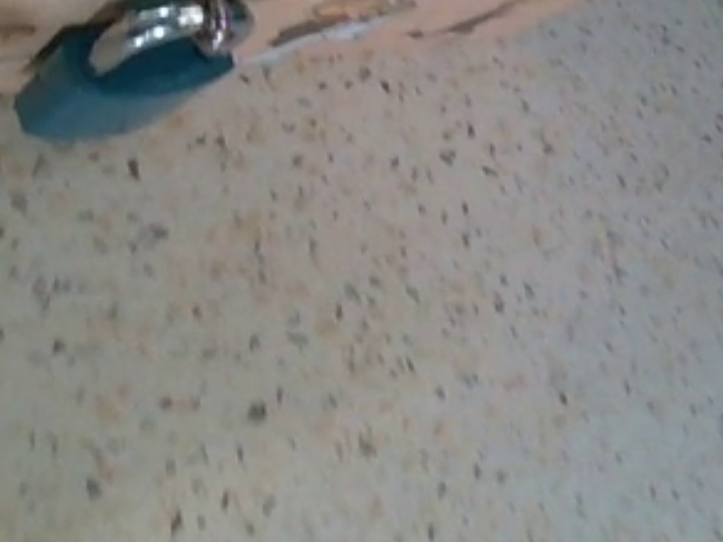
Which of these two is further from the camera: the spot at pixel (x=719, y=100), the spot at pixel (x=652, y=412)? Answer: spot at pixel (x=719, y=100)
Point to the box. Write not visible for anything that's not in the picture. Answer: not visible
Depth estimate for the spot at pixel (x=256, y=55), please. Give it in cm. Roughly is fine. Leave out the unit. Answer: 17
